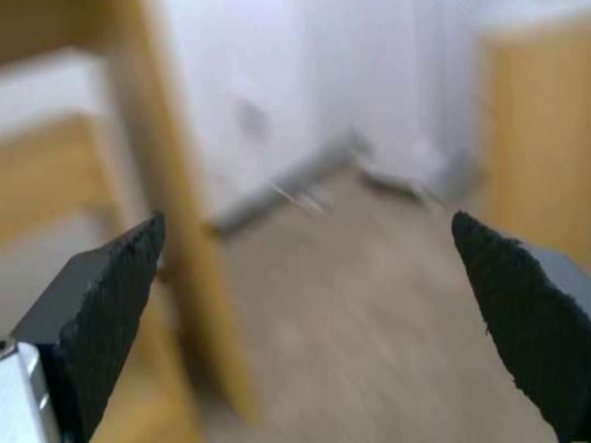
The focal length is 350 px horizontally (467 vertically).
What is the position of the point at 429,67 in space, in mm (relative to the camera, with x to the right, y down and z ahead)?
(370, -320, 993)

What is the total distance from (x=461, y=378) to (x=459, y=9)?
0.71 meters

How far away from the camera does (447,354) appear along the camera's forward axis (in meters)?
0.79

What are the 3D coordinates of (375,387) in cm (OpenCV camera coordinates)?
(17.2, 26.7, 76.3)

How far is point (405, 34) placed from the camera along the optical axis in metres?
1.02

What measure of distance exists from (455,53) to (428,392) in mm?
673

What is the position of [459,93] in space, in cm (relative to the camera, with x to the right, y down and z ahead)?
(46.2, -27.2, 101.7)

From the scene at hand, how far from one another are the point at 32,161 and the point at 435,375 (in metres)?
0.77

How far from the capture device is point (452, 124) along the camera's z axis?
1.03 m

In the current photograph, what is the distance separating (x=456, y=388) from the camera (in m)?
0.72

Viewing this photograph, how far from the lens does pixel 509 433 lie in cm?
62.4

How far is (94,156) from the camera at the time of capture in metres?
0.47

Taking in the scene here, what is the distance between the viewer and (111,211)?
0.49 meters

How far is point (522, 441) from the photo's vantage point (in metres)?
0.60

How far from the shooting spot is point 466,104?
41.02 inches
